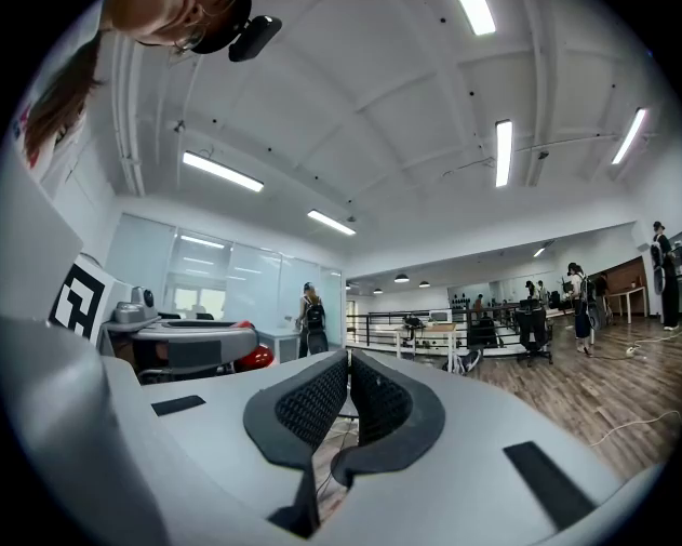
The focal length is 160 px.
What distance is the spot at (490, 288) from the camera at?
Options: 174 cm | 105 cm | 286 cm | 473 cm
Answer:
473 cm
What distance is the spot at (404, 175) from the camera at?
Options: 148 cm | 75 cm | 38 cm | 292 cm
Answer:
292 cm
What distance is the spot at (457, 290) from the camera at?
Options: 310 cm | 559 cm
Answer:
559 cm
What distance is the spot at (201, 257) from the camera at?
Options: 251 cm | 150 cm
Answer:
251 cm
